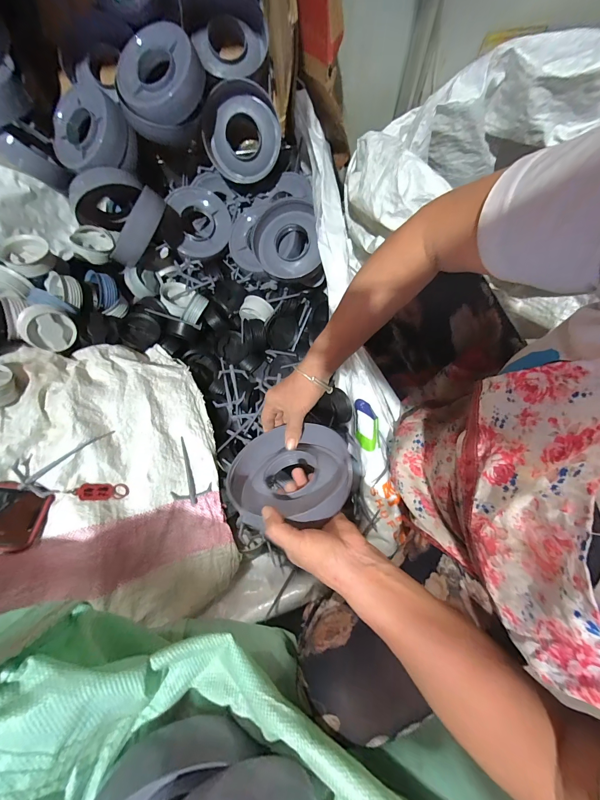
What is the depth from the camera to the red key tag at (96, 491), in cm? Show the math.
Edges: (71, 492), (129, 492)
Real size across the line of sight ≈ 8.6 cm
Size in pixels = 129 - 71 = 58 px
Focal length ≈ 300 px
Depth = focal length × real size / size in pixels = 300 × 8.6 / 58 = 44.5 cm
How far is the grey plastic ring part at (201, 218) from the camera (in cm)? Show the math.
Edges: (199, 187), (199, 261)
Real size across the line of sight ≈ 17.0 cm
Size in pixels = 261 - 187 = 74 px
Depth = focal length × real size / size in pixels = 300 × 17.0 / 74 = 68.9 cm
